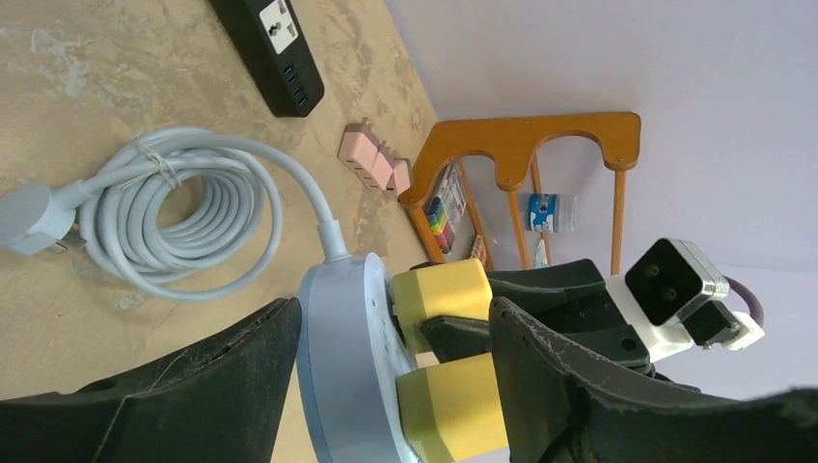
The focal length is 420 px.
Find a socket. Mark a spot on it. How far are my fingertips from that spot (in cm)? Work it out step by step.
Where the fingertips would meet: at (393, 305), depth ~ 14.8 cm
Socket: at (259, 21), depth ~ 32.0 cm
Forward = object depth - fingertip depth = 32.0 - 14.8 = 17.2 cm
Right of the fingertips ~ -11.3 cm
Down from the fingertips ~ -19.1 cm
Straight-line distance = sqrt(forward**2 + right**2 + down**2) = sqrt(17.2**2 + (-11.3)**2 + (-19.1)**2) = 28.1 cm
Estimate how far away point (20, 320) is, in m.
0.235
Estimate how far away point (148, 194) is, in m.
0.252
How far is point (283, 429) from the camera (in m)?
0.434
